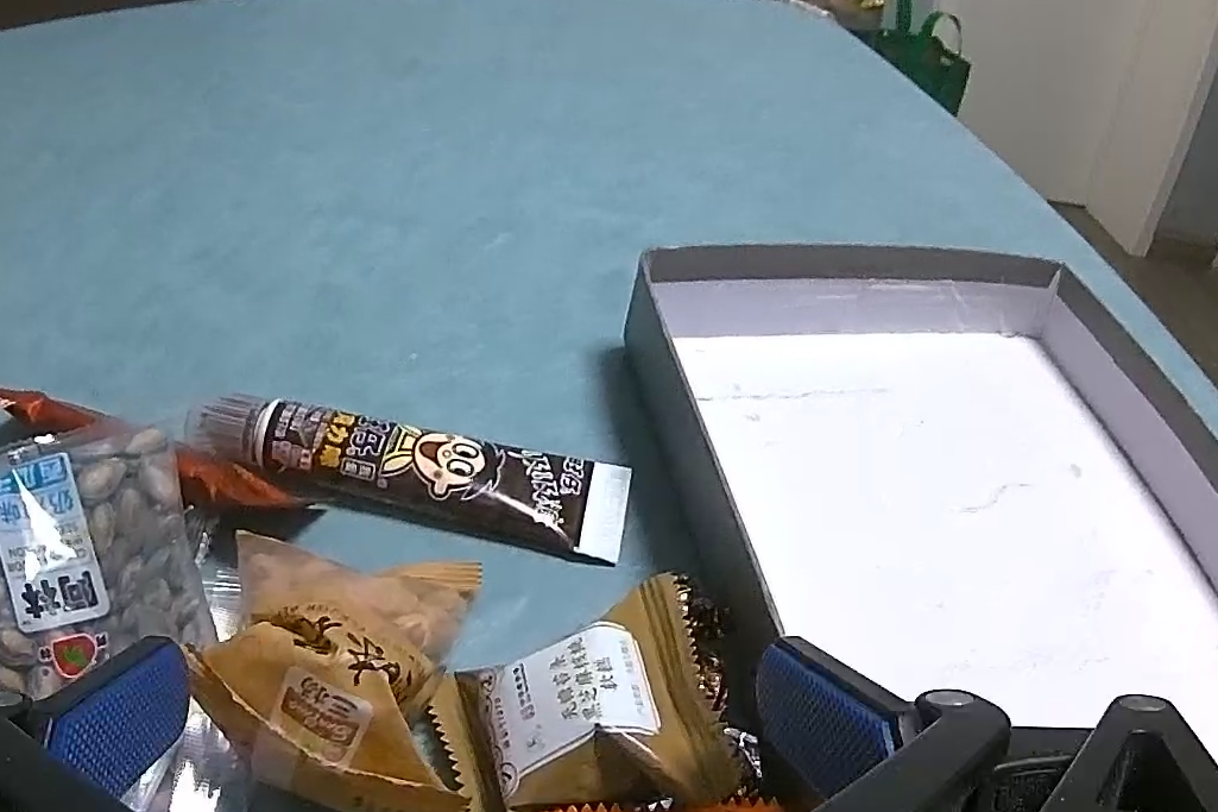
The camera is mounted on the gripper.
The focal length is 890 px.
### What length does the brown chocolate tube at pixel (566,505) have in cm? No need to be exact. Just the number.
13

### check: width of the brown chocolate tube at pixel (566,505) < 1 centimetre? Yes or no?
No.

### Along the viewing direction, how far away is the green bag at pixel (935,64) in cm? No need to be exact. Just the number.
140

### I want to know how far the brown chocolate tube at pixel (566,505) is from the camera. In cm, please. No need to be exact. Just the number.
25

